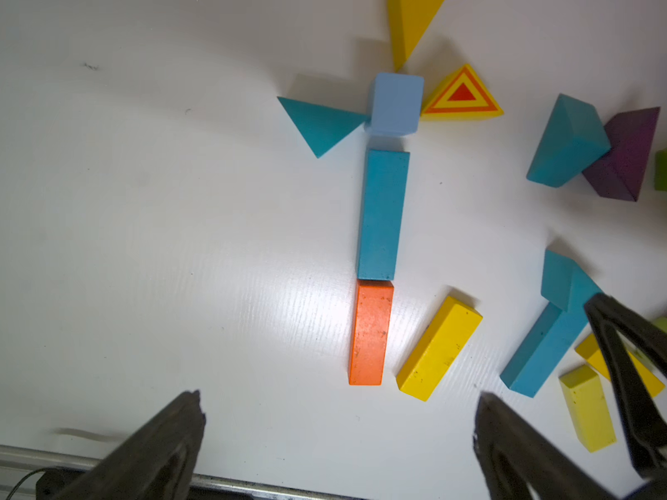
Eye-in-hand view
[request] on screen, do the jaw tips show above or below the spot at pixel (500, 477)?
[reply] The jaw tips appear above the spot at pixel (500, 477) in the camera image.
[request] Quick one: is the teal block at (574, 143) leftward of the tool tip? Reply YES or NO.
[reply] NO
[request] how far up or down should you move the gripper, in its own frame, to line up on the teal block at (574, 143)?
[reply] The TCP, moving up or down in the gripper's frame to center on the teal block at (574, 143), needs to go 6 cm up.
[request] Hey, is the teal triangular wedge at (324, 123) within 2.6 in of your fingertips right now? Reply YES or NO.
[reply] NO
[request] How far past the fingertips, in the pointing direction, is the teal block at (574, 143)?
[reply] About 13 cm along the axis.
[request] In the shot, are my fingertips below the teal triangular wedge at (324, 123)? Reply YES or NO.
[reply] YES.
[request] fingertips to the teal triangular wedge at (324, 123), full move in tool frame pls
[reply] Move the gripper 1 cm to the left, 7 cm up and 12 cm forward.
